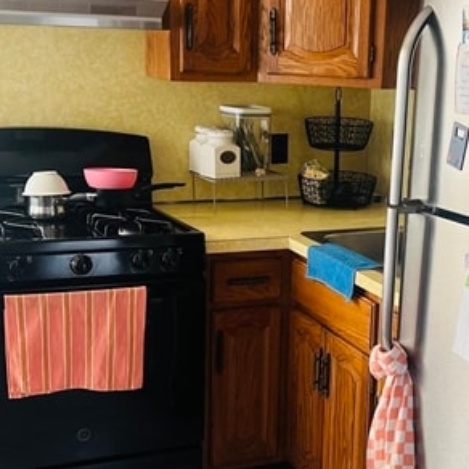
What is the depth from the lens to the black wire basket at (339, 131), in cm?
348.4
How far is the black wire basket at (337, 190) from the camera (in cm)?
344.5
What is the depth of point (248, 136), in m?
3.434
